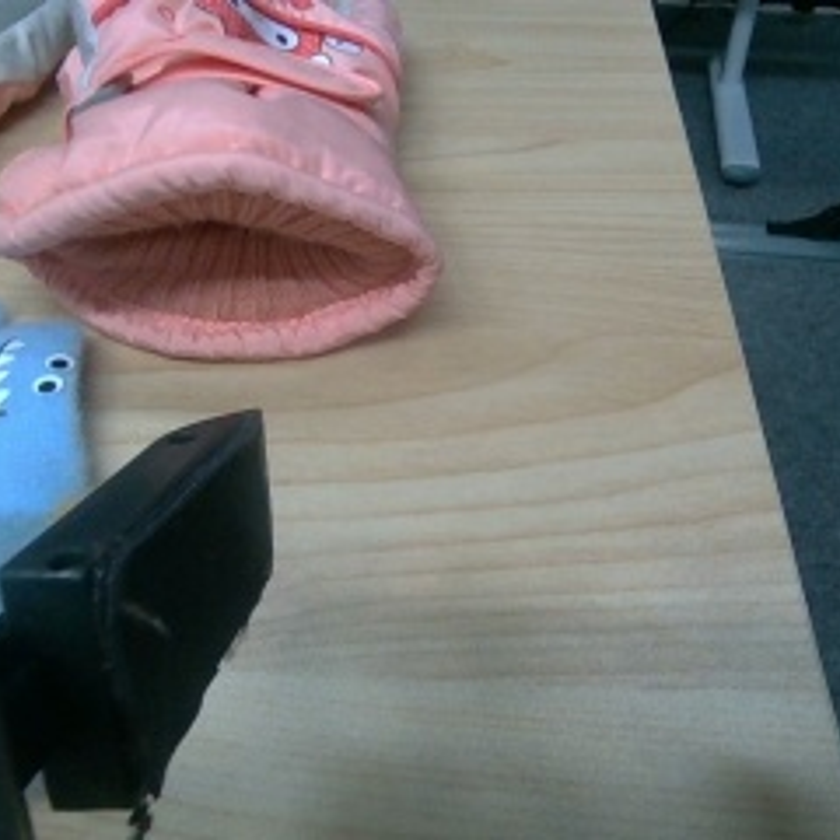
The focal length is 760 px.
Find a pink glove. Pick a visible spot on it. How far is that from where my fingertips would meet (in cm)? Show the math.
Where the fingertips would meet: at (562, 478), depth ≈ 11.2 cm
Pink glove: at (173, 211), depth ≈ 14.6 cm
Ahead = object depth - fingertip depth = 14.6 - 11.2 = 3.4 cm
Right of the fingertips ≈ -7.2 cm
Down from the fingertips ≈ -4.9 cm
Total distance = sqrt(ahead^2 + right^2 + down^2) = sqrt(3.4^2 + (-7.2)^2 + (-4.9)^2) = 9.3 cm
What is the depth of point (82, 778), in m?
0.063
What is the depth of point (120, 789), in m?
0.063
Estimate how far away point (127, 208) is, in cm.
14.3
